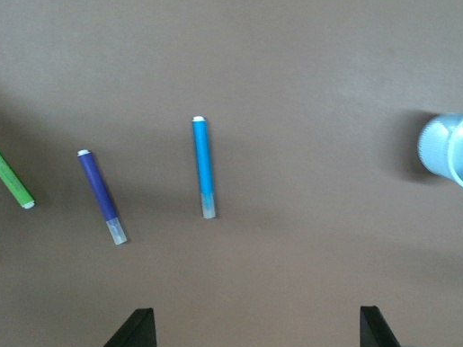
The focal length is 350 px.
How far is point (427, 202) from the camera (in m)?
0.46
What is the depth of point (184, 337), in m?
0.51
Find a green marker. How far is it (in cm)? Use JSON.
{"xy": [0, 164], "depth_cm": 44.5}
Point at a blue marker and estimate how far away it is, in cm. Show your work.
Location: (85, 157)
Edge pixels: (82, 150), (122, 243)
Apparent size = √((122 - 82)² + (243 - 150)²) = 101 px
Real size ≈ 13.1 cm
Depth = focal length · real size / apparent size = 350 · 13.1 / 101 = 45.4 cm
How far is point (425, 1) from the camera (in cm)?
41.3
